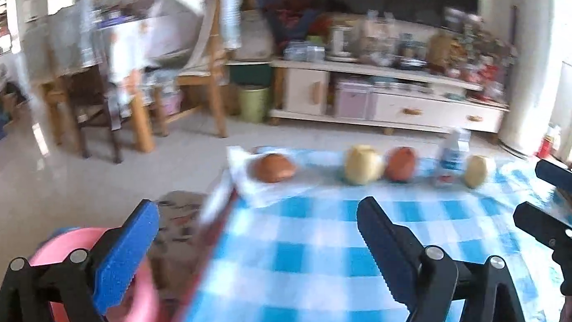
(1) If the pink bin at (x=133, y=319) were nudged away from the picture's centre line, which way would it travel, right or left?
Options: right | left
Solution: left
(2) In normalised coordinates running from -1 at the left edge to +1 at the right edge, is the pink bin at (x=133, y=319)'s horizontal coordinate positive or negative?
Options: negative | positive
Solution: negative
